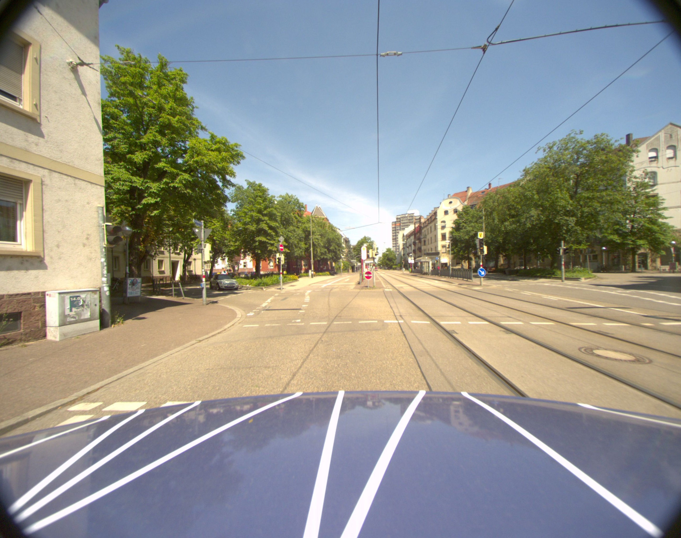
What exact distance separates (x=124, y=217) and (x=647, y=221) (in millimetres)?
54605

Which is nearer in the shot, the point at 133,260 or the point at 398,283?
the point at 133,260

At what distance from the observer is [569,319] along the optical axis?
7.08 m

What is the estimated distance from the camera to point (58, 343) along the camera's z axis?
17.5 feet

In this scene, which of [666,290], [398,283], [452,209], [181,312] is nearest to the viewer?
[181,312]

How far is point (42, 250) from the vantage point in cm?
537

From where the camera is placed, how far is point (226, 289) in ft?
66.3

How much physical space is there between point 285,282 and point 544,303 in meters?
22.4

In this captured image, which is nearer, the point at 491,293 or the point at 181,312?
the point at 181,312

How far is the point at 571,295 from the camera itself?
12097mm

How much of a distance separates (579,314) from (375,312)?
6478mm

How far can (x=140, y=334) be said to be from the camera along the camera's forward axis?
660 cm

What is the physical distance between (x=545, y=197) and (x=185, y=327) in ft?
102

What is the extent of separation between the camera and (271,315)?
951 centimetres

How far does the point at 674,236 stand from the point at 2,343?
6129 centimetres

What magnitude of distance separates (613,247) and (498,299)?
125 ft

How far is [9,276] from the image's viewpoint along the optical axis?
489 centimetres

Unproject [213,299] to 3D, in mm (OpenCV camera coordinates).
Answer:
(-8085, 1774, 15136)

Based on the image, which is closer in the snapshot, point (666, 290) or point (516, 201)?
point (666, 290)

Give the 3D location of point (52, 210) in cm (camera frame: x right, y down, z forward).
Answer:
(-668, -142, 553)

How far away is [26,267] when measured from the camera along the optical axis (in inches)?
202

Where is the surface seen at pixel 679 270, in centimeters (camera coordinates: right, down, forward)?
(4597, -11, 3261)

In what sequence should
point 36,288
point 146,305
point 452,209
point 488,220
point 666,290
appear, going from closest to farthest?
point 36,288
point 146,305
point 666,290
point 488,220
point 452,209
